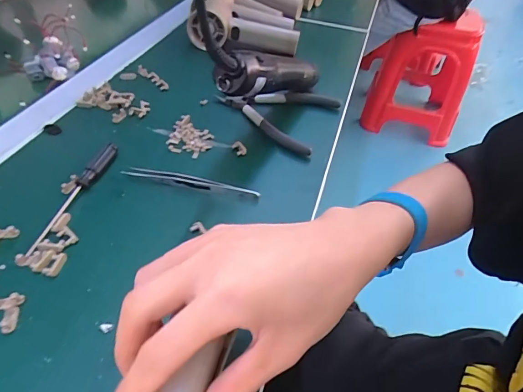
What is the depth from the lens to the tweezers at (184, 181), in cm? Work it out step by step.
Edges: (127, 169), (261, 195)
Actual size parallel to the image plane ~ 12.8 cm
Size in pixels = sqrt((261 - 127)**2 + (195 - 169)**2) = 136 px
Focal length ~ 360 px
Depth = focal length * actual size / size in pixels = 360 * 12.8 / 136 = 33.9 cm
